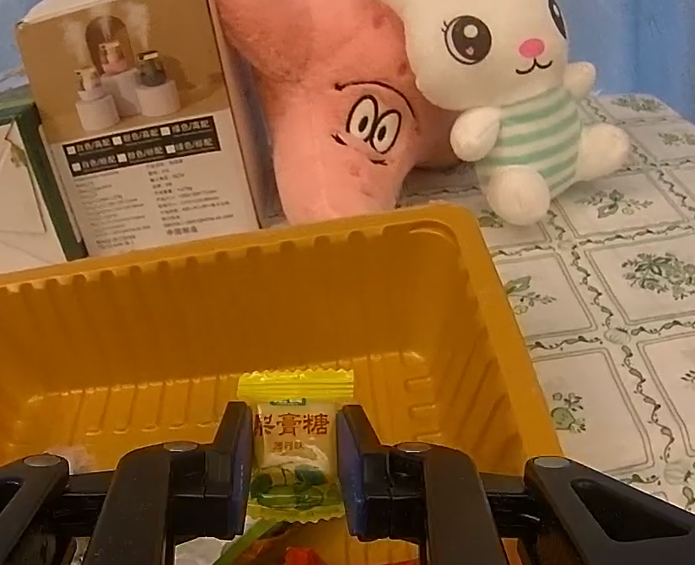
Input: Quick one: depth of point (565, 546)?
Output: Around 7.1cm
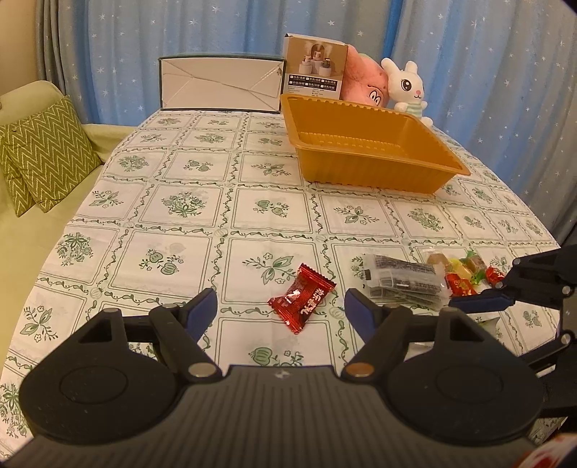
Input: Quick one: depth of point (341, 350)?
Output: Around 18.3cm
